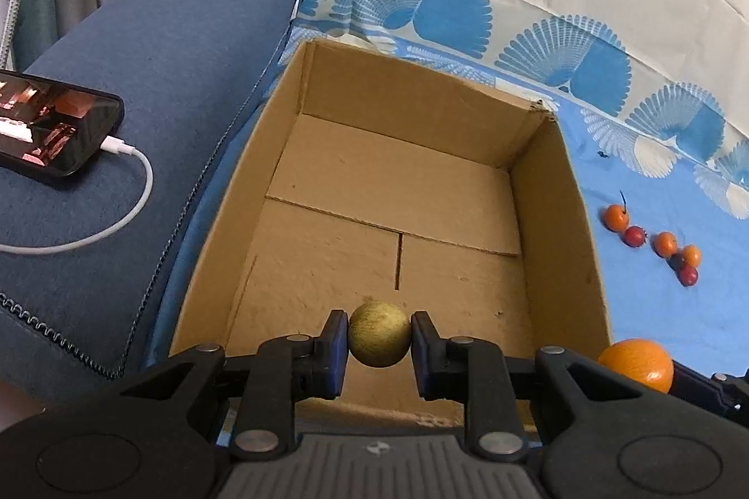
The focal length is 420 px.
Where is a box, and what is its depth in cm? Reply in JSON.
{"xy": [409, 186], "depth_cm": 43.7}
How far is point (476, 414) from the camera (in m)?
0.068
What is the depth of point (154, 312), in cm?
28.8
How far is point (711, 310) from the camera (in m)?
0.471
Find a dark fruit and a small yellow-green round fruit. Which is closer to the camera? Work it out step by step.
Dark fruit: pixel (635, 236), depth ~ 49.9 cm
Small yellow-green round fruit: pixel (378, 326), depth ~ 12.9 cm
Comparison: 12.9 < 49.9
Closer: small yellow-green round fruit
